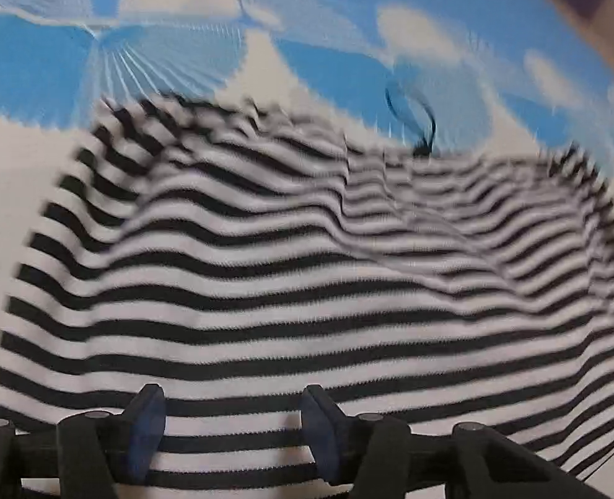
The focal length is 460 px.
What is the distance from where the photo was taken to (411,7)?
523 mm

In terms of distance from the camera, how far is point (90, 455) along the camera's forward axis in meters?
0.075

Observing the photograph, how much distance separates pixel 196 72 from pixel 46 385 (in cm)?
23.2

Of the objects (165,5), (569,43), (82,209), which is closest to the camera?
(82,209)

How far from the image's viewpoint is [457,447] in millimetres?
86

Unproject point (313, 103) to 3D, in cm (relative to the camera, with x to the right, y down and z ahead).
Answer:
(0.6, -10.6, 32.3)

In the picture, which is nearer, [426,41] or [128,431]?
[128,431]

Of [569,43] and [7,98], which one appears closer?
[7,98]

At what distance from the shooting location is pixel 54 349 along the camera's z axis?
0.165 m

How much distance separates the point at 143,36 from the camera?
30.7 cm

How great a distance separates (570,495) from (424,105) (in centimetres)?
36.7

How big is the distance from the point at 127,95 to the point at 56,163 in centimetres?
7.2

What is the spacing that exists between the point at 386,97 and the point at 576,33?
870mm

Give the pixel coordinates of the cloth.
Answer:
[166,314]

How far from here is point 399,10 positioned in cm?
50.2

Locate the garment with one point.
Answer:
(310,292)

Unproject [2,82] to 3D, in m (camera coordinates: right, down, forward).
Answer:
(-0.195, -0.117, 0.241)

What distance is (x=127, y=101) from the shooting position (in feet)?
0.868

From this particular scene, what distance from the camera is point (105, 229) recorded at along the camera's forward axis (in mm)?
204
